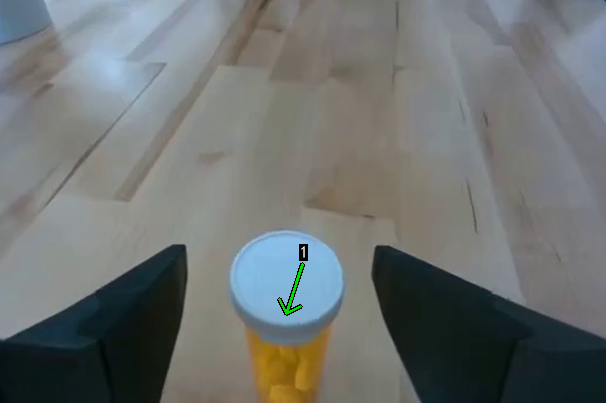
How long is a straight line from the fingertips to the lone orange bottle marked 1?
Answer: ~3 cm
